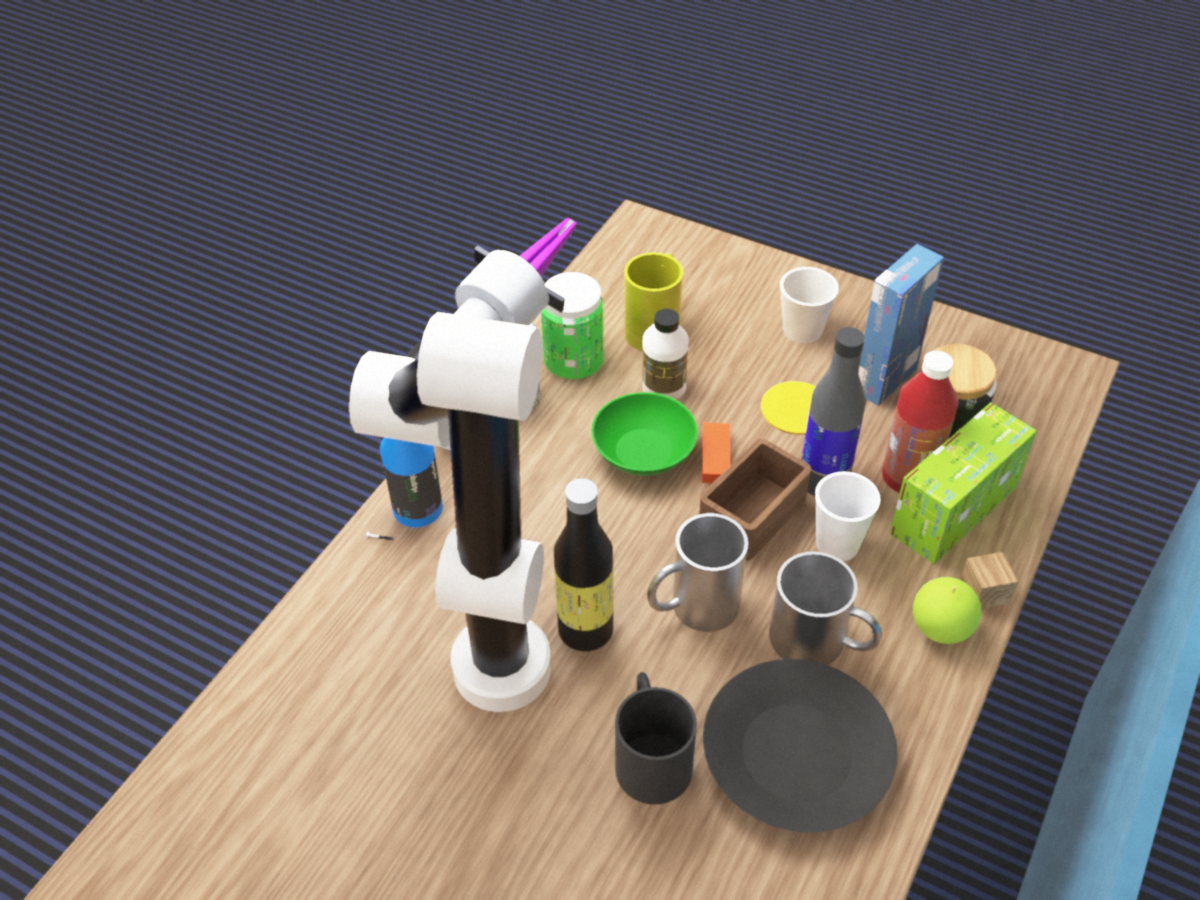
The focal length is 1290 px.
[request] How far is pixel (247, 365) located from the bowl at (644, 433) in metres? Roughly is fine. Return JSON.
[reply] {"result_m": 1.4}
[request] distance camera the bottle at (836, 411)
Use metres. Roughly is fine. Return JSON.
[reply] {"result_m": 1.4}
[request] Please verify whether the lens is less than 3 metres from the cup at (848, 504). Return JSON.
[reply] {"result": true}
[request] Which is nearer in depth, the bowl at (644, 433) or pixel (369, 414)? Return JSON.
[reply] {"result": "pixel (369, 414)"}
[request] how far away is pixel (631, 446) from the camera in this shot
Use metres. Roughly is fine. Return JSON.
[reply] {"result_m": 1.6}
